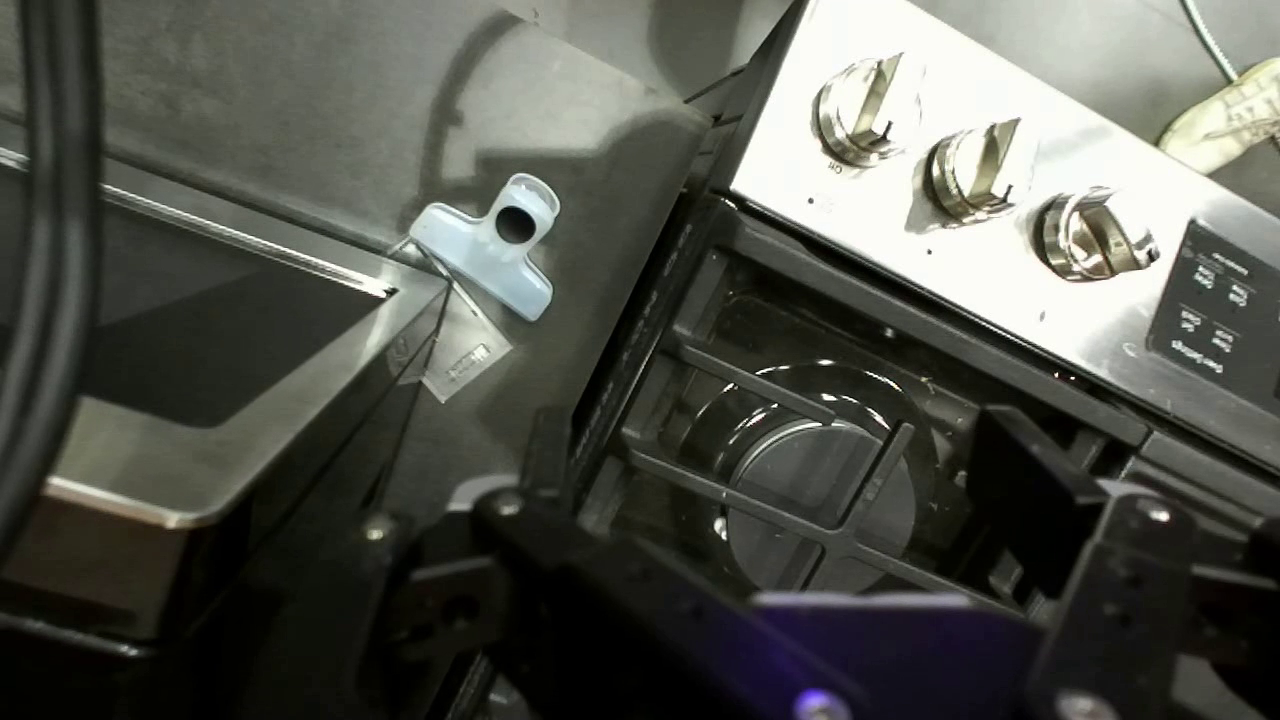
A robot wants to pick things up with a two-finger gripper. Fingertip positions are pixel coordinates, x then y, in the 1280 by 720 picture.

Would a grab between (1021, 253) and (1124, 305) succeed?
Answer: No

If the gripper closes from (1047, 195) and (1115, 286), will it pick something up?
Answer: Yes

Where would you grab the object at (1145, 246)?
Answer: [[1032, 183], [1145, 284]]

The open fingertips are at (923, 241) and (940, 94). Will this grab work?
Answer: No

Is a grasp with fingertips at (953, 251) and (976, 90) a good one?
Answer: Yes

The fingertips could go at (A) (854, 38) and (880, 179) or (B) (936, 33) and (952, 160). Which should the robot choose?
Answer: A

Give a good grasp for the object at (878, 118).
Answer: [[853, 167], [887, 49]]

